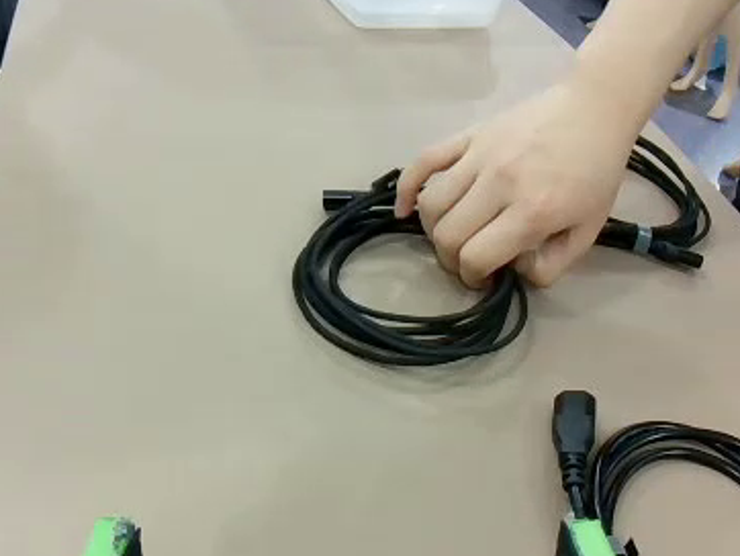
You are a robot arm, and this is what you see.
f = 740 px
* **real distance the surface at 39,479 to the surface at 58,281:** 14.3 cm
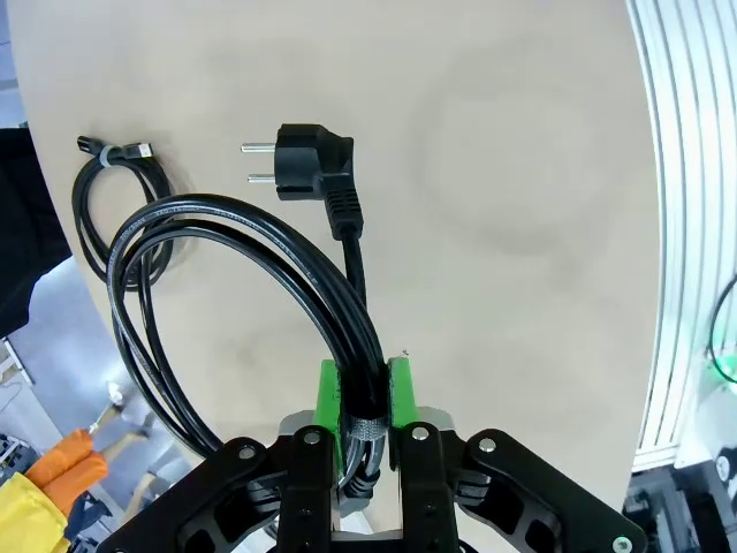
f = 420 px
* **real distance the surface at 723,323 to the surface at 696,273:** 10.3 cm
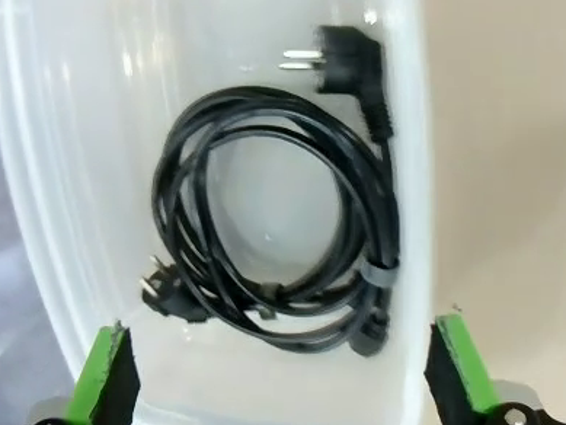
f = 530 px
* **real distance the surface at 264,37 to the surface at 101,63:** 10.5 cm
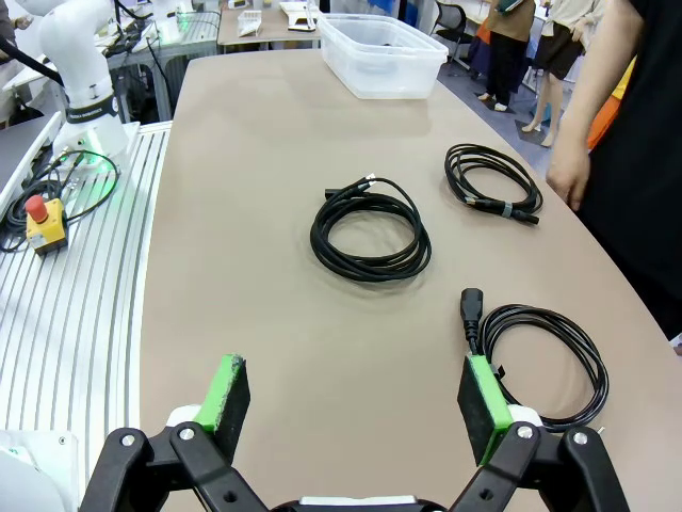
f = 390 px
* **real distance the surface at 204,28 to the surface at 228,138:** 169.6 cm
